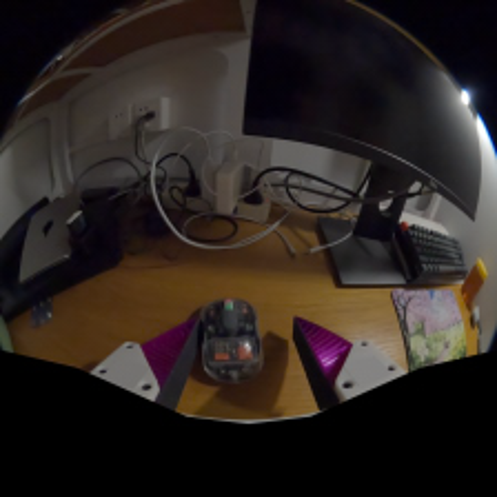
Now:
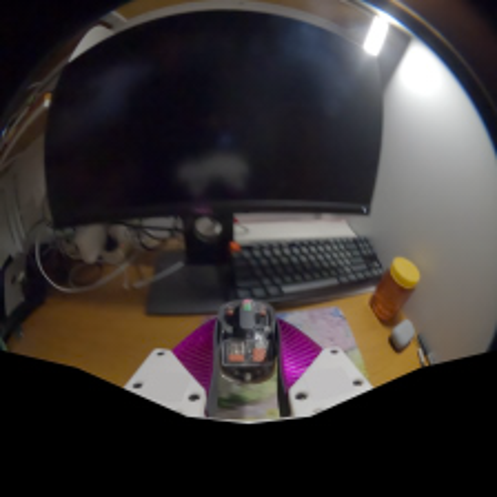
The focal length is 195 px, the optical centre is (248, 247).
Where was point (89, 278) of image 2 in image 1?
[219, 235]
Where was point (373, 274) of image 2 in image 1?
[463, 268]
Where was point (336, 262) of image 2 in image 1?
[451, 254]
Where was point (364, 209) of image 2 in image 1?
[474, 217]
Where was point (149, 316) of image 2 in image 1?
[343, 287]
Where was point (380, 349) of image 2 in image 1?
[468, 325]
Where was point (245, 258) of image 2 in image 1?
[415, 237]
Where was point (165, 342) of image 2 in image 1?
[370, 316]
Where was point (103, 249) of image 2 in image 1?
[241, 201]
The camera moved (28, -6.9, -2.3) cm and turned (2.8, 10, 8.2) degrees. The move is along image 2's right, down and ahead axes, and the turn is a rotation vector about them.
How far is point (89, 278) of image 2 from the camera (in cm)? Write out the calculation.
Match in image 1: (219, 235)
Lens distortion: too large to triangulate
Estimated depth ≈ 34.9 cm
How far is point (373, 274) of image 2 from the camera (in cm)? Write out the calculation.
Match in image 1: (463, 268)
Lens distortion: too large to triangulate
Estimated depth ≈ 37.0 cm
